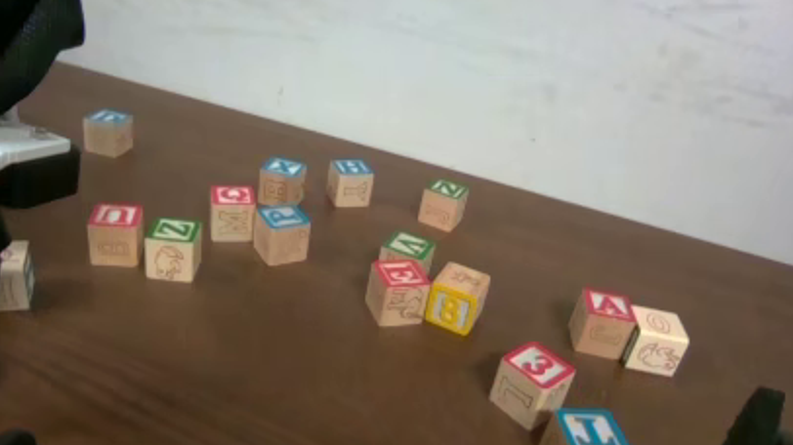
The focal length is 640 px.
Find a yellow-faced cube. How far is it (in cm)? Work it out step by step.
Position in the image: (461, 287)
Endpoints: (447, 327), (467, 268)
Size in pixels = √((467 − 447)² + (327 − 268)²) = 62 px
True size ≈ 4.0 cm
Depth = focal length × true size ÷ size in pixels = 640 × 4.0 ÷ 62 = 41.3 cm
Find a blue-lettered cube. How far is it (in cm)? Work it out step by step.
Position in the image: (282, 229)
Endpoints: (282, 205), (282, 264)
Size in pixels = 264 − 205 = 59 px
True size ≈ 4.1 cm
Depth = focal length × true size ÷ size in pixels = 640 × 4.1 ÷ 59 = 44.5 cm
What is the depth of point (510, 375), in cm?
34.3
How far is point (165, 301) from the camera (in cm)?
39.5
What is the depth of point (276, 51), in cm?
65.3
